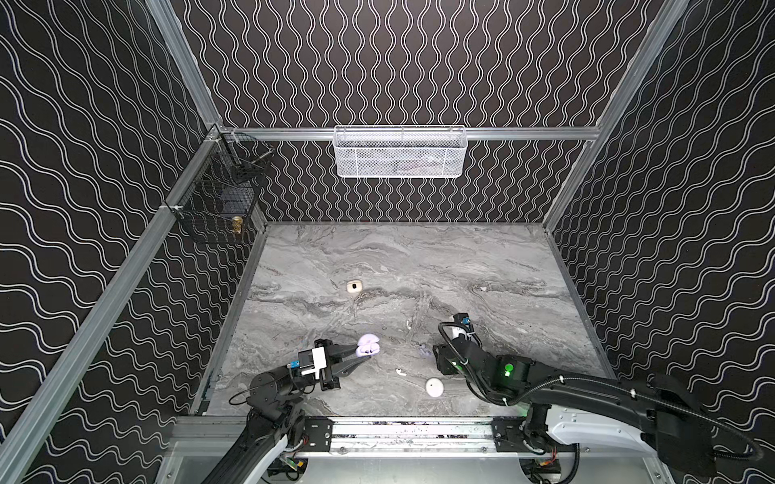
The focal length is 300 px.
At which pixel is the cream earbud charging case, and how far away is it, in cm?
(353, 286), 101.7 cm
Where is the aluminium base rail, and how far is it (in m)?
(506, 444), 0.741 m
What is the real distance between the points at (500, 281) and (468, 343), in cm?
51.1
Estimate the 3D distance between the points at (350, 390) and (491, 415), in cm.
38.2
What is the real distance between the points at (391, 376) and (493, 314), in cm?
38.5
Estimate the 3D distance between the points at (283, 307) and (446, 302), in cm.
53.9
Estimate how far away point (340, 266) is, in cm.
109.6
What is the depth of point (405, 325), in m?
0.953
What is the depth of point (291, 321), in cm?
96.2
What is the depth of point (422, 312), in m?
0.982
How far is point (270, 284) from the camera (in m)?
1.048
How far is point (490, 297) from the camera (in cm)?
102.0
